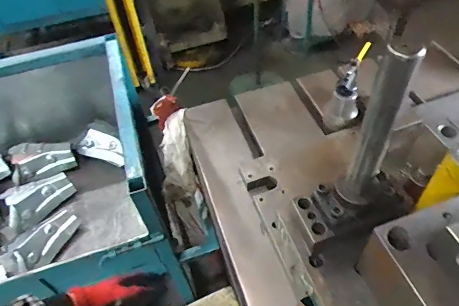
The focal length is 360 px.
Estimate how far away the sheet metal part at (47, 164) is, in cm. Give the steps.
Edges: (11, 179), (77, 161)
Actual span ≈ 24.3 cm
Apparent span = √((77 − 11)² + (179 − 161)²) = 68 px
Depth = focal length × actual span / apparent span = 360 × 24.3 / 68 = 128.6 cm
